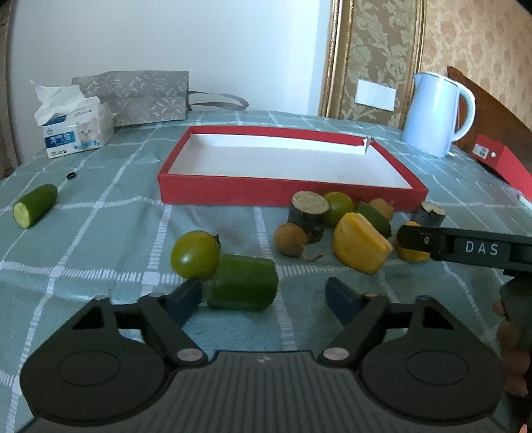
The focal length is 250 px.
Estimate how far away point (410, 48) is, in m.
0.65
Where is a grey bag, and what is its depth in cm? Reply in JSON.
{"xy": [137, 97], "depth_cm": 45.2}
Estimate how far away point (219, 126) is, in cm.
38.2
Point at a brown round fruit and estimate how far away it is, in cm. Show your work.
Location: (291, 239)
Edges: (274, 232), (304, 246)
Apparent size = √((304 − 274)² + (246 − 232)²) = 33 px
True size ≈ 2.6 cm
Depth = focal length × true size ÷ apparent size = 250 × 2.6 ÷ 33 = 19.7 cm
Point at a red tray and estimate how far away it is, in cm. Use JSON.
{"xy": [215, 166], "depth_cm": 32.6}
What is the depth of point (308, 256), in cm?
20.1
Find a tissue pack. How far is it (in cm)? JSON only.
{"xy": [82, 130], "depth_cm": 33.9}
